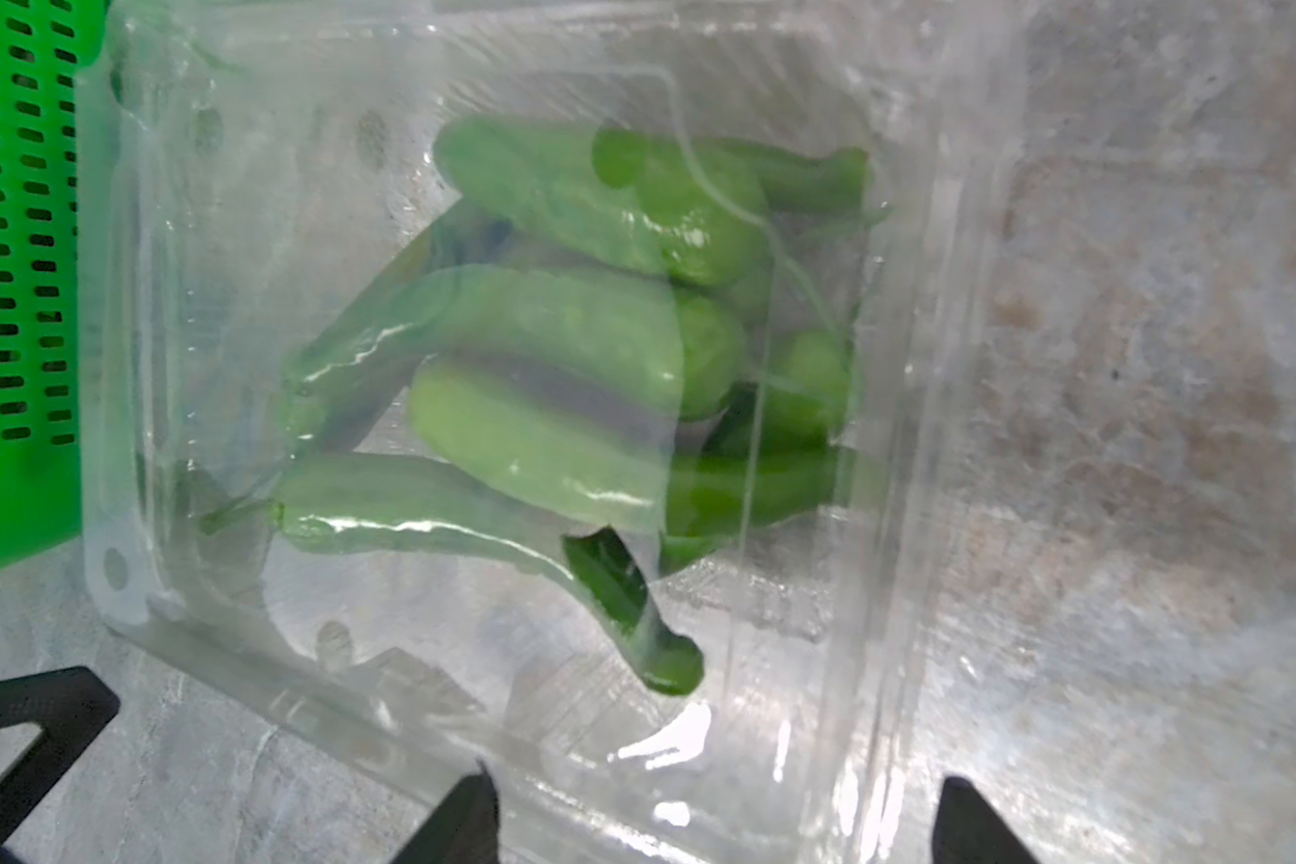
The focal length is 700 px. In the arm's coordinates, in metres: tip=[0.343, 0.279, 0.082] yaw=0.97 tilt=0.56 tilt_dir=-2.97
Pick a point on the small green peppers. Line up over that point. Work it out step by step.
Small green peppers: at (573, 332)
Where the gripper would land: (854, 635)
Error right in the image ≈ -0.044 m
Error up in the image ≈ 0.062 m
Image right, in the arm's axes = (cos(yaw), sin(yaw)) = (cos(0.97), sin(0.97)) = (0.565, 0.825)
Image up, in the arm's axes = (-sin(yaw), cos(yaw)) = (-0.825, 0.565)
Move = error right × image right + error up × image up = -0.044 × (0.565, 0.825) + 0.062 × (-0.825, 0.565) = (-0.076, -0.001) m
Goal = tip + move = (0.343, 0.279) + (-0.076, -0.001) = (0.267, 0.278) m
Length of the move = √((-0.076)² + (-0.001)²) = 0.076 m
Lined up already (within 0.02 m)? 0.076 ≥ 0.02, so no
